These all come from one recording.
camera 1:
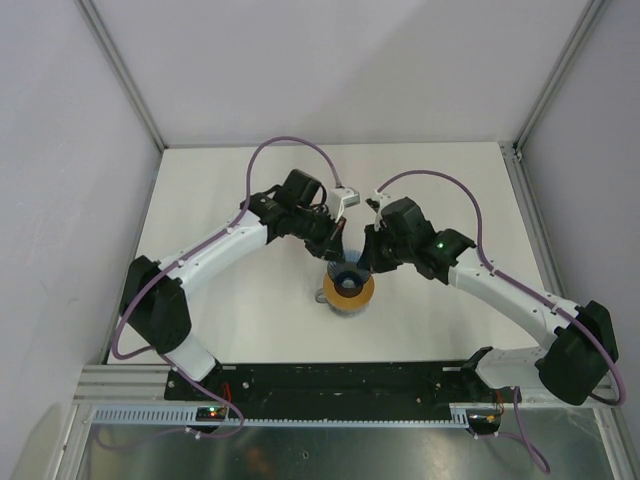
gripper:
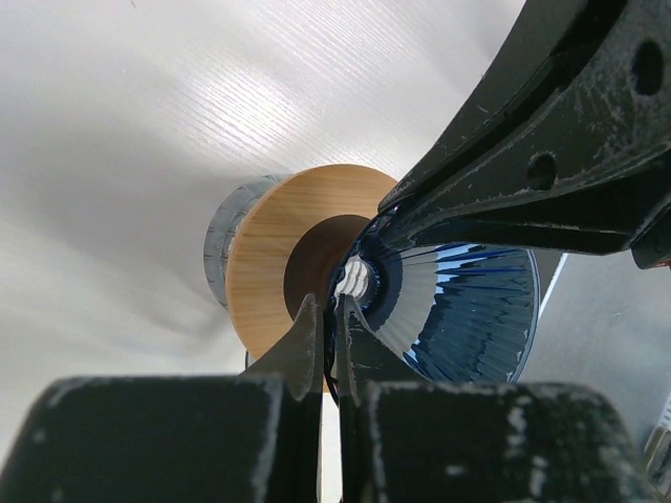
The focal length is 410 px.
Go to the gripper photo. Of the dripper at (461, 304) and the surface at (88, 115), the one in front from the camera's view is the dripper at (461, 304).
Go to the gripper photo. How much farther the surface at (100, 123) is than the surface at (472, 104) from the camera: 5 inches.
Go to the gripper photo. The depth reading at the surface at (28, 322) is 9 inches.
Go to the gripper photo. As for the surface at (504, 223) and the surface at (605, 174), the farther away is the surface at (504, 223).
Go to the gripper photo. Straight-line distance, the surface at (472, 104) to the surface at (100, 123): 9 inches.
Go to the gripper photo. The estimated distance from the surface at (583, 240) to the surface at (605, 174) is 3 inches.
